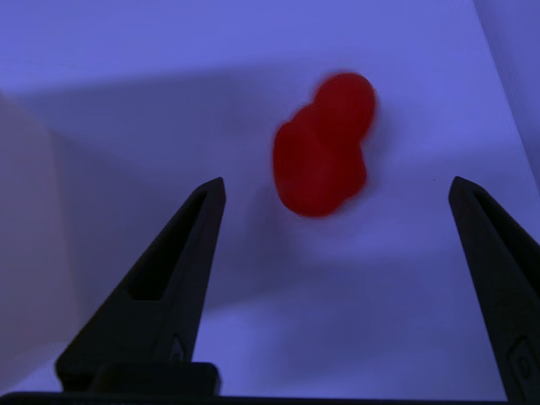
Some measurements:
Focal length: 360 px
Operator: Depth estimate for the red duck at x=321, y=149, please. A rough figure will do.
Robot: roughly 6 in
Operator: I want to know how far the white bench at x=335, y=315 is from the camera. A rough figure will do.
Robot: roughly 7 in
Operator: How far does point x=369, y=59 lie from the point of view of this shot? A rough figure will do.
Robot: roughly 8 in
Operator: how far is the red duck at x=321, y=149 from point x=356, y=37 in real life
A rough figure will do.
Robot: roughly 4 in
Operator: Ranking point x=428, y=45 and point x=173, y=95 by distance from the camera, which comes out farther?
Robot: point x=428, y=45
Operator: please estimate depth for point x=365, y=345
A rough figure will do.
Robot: roughly 7 in
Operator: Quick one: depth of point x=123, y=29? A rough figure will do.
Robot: roughly 7 in
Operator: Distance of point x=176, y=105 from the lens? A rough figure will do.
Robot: roughly 7 in
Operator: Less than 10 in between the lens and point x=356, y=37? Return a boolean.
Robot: true
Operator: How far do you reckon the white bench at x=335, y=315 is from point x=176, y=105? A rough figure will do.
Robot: roughly 5 in
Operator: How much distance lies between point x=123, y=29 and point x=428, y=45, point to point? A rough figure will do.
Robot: roughly 7 in
